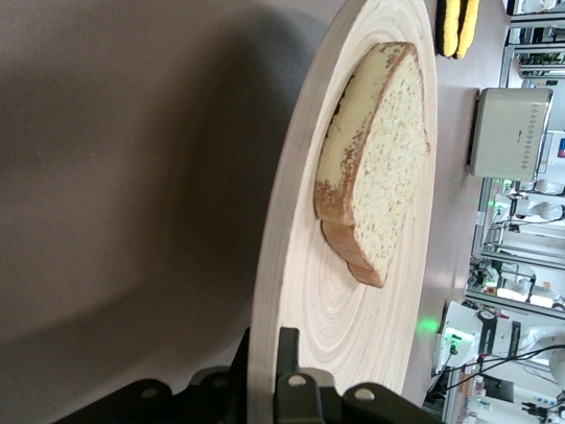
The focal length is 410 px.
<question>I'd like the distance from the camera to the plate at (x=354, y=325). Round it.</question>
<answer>11 inches</answer>
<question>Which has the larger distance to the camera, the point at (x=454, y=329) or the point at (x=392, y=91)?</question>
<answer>the point at (x=454, y=329)</answer>
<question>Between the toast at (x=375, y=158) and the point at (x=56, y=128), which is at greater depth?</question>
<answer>the toast at (x=375, y=158)</answer>
